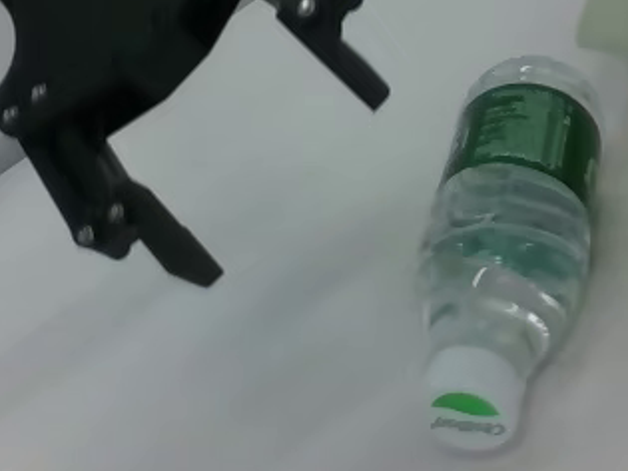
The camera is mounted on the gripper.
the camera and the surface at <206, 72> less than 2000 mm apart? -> Yes
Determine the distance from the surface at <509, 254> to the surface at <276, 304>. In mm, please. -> 164
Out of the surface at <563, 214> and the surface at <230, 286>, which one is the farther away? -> surface at <230, 286>
